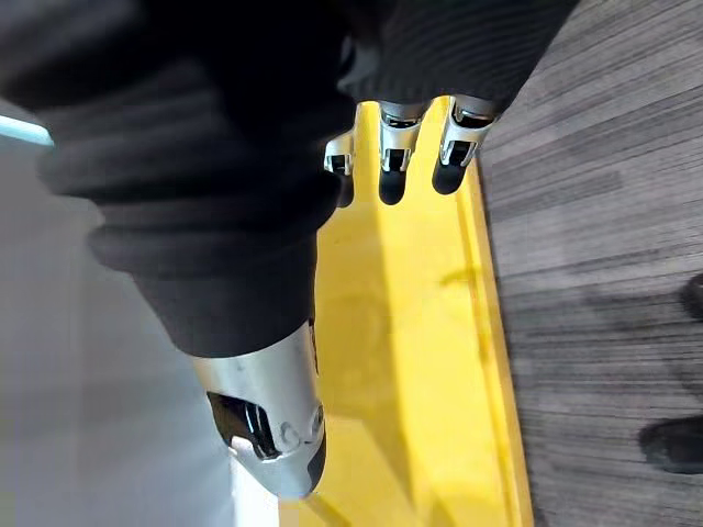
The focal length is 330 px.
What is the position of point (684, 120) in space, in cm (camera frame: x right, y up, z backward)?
(49.8, 22.7, -46.9)

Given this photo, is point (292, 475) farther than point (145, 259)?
Yes

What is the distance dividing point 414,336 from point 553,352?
0.268m

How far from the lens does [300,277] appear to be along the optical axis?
64 mm

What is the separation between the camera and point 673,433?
0.458 meters

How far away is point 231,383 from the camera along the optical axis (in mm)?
67

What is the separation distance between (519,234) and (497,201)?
3.03 inches

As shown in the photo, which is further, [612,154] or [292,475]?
[612,154]

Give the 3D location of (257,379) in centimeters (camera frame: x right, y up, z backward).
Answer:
(-1.7, -2.1, -6.7)

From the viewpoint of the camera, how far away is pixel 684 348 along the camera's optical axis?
46.2cm

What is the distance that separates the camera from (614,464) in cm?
50.4

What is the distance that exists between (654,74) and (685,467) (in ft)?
1.888

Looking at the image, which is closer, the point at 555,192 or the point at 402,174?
the point at 402,174

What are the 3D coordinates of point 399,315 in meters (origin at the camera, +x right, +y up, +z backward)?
(0.087, -0.060, -0.505)

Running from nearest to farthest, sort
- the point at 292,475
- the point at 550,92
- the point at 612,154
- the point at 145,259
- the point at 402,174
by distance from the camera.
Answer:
the point at 145,259
the point at 292,475
the point at 402,174
the point at 612,154
the point at 550,92

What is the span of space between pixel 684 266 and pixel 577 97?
1.037 ft

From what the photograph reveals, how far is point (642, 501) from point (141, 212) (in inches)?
28.75

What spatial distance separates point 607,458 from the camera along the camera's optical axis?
0.510 m

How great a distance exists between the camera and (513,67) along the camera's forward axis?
7.4cm

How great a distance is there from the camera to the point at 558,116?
1.878ft

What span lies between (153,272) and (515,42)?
80 mm

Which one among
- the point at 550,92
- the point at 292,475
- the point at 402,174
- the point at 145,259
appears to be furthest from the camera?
the point at 550,92

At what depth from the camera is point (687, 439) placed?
1.458 feet
